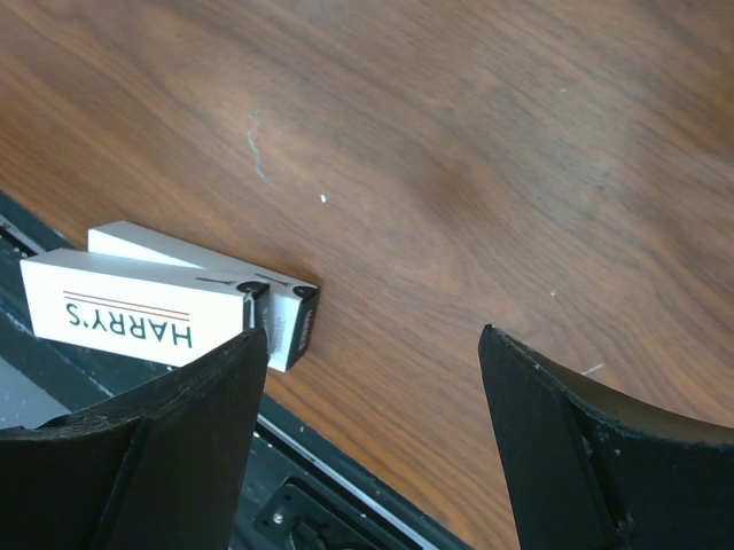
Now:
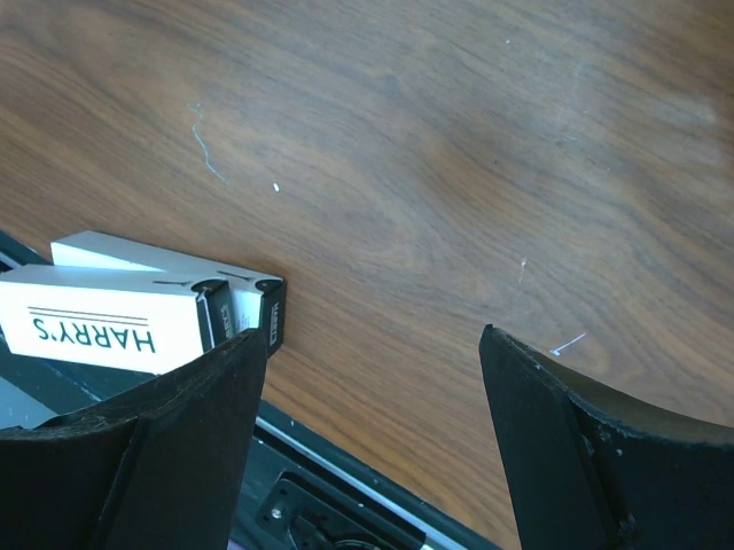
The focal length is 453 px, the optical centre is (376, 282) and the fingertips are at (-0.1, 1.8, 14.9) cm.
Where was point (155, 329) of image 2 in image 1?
[196, 325]
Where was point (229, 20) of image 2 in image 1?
[301, 37]
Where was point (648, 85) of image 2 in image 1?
[686, 144]
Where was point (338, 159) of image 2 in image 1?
[389, 179]
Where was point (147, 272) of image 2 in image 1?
[187, 267]
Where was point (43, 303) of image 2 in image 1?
[79, 288]
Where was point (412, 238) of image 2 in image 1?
[450, 261]
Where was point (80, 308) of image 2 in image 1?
[119, 297]
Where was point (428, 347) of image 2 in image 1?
[451, 365]
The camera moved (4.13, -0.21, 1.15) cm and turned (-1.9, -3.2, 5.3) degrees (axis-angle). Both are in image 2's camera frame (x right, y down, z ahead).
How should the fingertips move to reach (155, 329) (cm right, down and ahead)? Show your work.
Match in image 1: (196, 325)
Lens distortion: small
Corrected for the turn = (196, 325) rotated by (1.9, 3.2, -5.3) degrees = (229, 324)
Disparity in x = 229 - 155 = 74 px
Pixels from centre = 229 - 376 = -147 px
Depth = (focal length * move right - pixels from centre * move ahead) / disparity = (453 * 4.13 - (-147) * 1.15) / 74 = (1870.89 - (-169.05)) / 74 = 2039.94 / 74 = 27.6 cm
Right of the camera = (x - centre x) * depth / focal length = (155 - 376) * 27.6 / 453 = -13.5 cm
Down from the camera = (y - centre y) * depth / focal length = (329 - 282) * 27.6 / 453 = 2.9 cm
Offset = (right, down, depth) - fingertips = (-13.5, 2.9, 27.6) - (-0.1, 1.8, 14.9) = (-13.4, 1.1, 12.7) cm
Between the fingers? no
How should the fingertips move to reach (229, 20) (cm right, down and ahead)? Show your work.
Match in image 1: (301, 37)
Lens distortion: small
Corrected for the turn = (301, 37) rotated by (1.9, 3.2, -5.3) degrees = (302, 27)
Disparity in x = 302 - 229 = 73 px
Pixels from centre = 302 - 376 = -74 px
Depth = (focal length * move right - pixels from centre * move ahead) / disparity = (453 * 4.13 - (-74) * 1.15) / 73 = (1870.89 - (-85.1)) / 73 = 1955.99 / 73 = 26.8 cm
Right of the camera ≈ -8.8 cm
Down from the camera ≈ -15.7 cm
Offset = (right, down, depth) - fingertips = (-8.8, -15.7, 26.8) - (-0.1, 1.8, 14.9) = (-8.7, -17.5, 11.9) cm
Between the fingers? no
